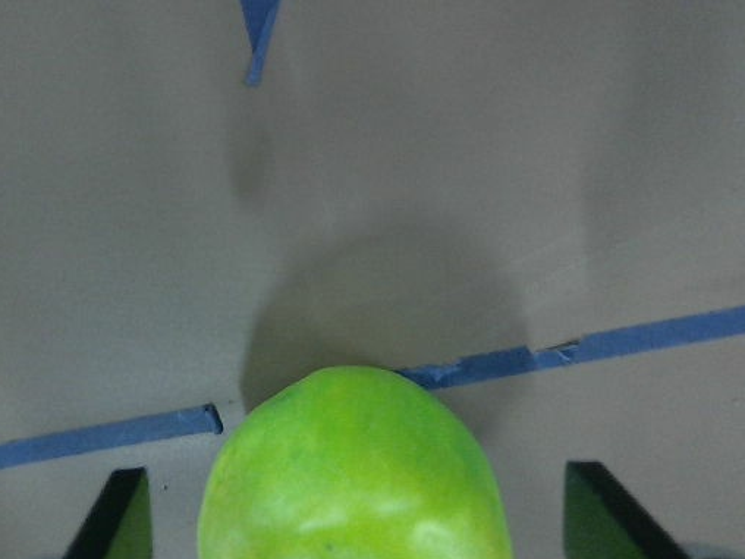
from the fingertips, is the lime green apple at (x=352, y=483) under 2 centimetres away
yes

